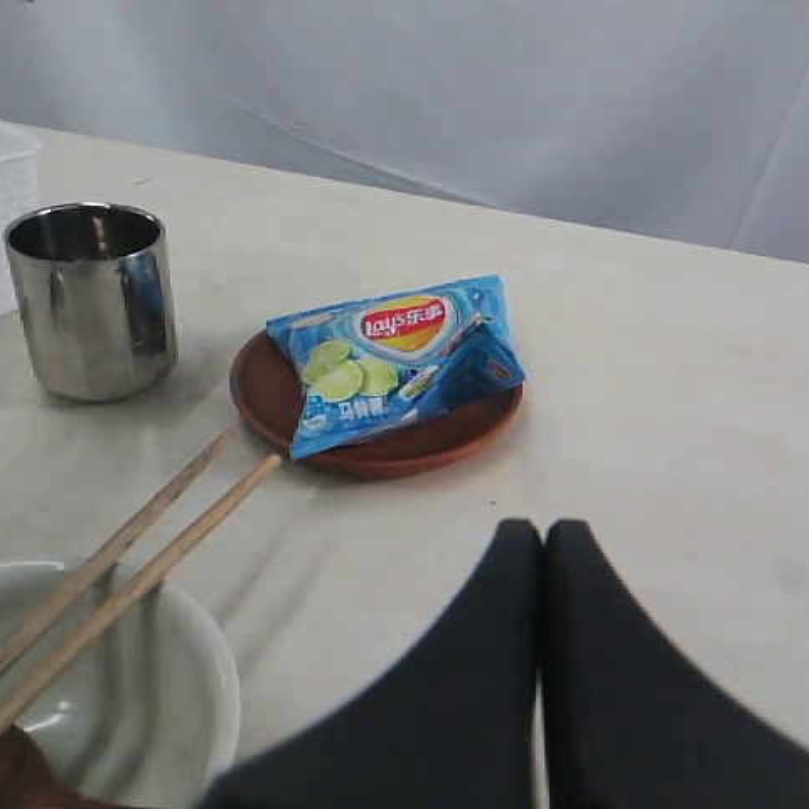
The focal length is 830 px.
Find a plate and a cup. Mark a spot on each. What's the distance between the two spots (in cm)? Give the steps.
Plate: pixel (407, 447), depth ~ 40.8 cm
Cup: pixel (86, 297), depth ~ 37.9 cm
Offset across the image ~ 15.7 cm
Depth offset = 40.8 - 37.9 = 2.9 cm
Total distance = sqrt(offset across the image**2 + depth offset**2) = sqrt(15.7**2 + 2.9**2) = 16.0 cm
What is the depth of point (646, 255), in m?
0.654
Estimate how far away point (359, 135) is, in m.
0.971
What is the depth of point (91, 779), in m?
0.255
